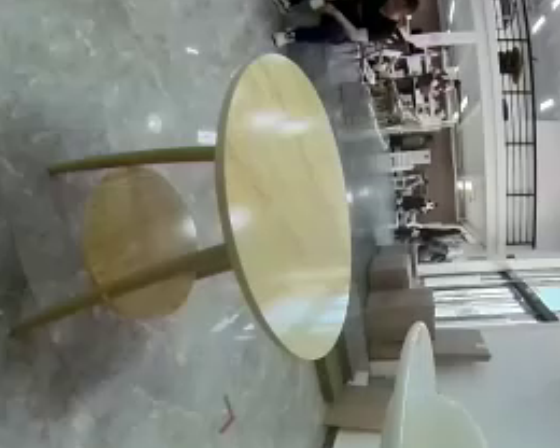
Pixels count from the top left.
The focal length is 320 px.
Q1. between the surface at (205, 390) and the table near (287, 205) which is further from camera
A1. surface at (205, 390)

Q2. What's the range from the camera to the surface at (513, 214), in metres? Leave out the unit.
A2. 5.74

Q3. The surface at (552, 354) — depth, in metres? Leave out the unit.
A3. 2.30

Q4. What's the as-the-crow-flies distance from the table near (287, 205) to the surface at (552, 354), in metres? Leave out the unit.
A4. 3.38

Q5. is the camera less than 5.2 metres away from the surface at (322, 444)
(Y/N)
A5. Y.

